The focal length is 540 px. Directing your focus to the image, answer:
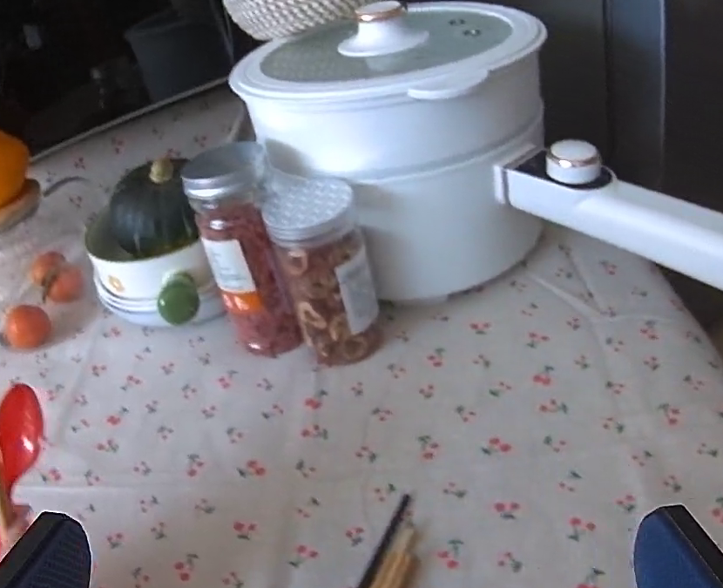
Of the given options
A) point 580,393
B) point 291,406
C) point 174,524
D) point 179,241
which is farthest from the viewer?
point 179,241

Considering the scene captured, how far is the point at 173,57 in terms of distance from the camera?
629 millimetres

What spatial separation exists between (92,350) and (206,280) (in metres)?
0.13

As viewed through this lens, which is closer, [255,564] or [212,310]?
[255,564]

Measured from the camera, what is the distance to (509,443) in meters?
0.37

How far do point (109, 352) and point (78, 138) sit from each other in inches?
9.81

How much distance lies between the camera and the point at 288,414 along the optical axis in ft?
1.38

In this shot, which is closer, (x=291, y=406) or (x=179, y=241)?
(x=291, y=406)

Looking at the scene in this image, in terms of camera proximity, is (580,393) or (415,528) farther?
(580,393)

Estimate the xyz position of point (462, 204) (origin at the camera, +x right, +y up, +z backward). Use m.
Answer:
(0.067, 0.060, -0.427)

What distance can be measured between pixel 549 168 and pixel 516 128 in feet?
0.15

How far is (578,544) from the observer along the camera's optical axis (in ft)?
1.00

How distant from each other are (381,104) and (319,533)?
0.827 ft

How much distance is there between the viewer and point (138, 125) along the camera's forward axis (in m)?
0.67

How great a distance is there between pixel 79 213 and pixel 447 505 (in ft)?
1.39

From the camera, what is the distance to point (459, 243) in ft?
1.46

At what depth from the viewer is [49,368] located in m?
0.50

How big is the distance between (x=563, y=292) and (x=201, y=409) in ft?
0.91

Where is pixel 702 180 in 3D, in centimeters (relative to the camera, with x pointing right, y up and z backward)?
(37.3, 12.7, -63.1)

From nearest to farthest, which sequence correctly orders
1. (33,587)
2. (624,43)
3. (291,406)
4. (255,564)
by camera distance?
(33,587)
(255,564)
(291,406)
(624,43)

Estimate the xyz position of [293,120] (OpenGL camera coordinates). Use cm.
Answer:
(-4.3, 11.2, -40.5)

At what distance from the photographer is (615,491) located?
0.33 m

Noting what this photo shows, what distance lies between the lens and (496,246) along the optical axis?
459 millimetres
